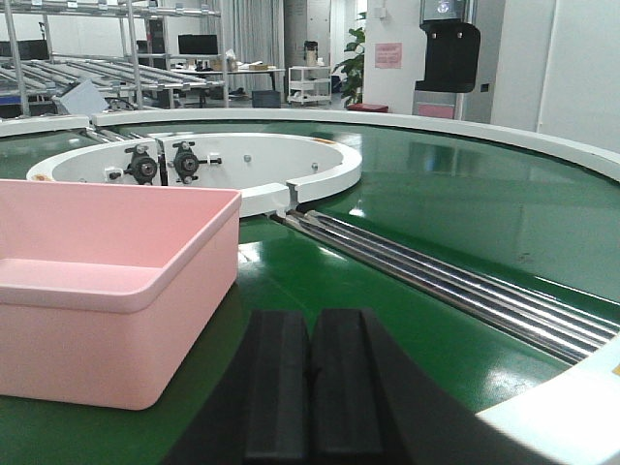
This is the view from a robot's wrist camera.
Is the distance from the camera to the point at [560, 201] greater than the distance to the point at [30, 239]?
Yep
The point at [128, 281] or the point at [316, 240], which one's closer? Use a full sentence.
Between the point at [316, 240] and the point at [128, 281], the one more in the foreground is the point at [128, 281].
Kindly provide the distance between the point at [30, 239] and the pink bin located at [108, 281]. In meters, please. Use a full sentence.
The point at [30, 239] and the pink bin located at [108, 281] sit about 0.131 metres from each other.
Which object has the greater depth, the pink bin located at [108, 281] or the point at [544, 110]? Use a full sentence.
Between the pink bin located at [108, 281] and the point at [544, 110], the greater distance from the camera belongs to the point at [544, 110].
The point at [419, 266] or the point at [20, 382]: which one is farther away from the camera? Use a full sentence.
Of the point at [419, 266] and the point at [20, 382], the camera is farther from the point at [419, 266].
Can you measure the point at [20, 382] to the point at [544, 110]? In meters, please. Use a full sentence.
From the point at [20, 382] to the point at [544, 110] it is 3.174 metres.
